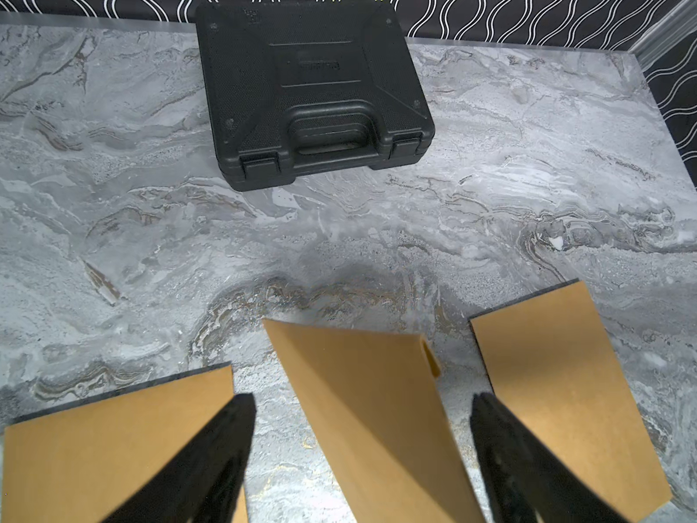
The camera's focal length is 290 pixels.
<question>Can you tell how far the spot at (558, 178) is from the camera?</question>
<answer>Approx. 40.0 cm</answer>
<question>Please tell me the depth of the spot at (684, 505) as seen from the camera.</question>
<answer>Approx. 32.2 cm</answer>
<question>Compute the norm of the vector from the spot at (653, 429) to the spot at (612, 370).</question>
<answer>Approx. 7.7 cm</answer>
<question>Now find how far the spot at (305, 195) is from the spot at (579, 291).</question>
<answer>Approx. 36.3 cm</answer>
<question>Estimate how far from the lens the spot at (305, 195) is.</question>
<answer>Approx. 33.9 cm</answer>
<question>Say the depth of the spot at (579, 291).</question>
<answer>Approx. 36.0 cm</answer>
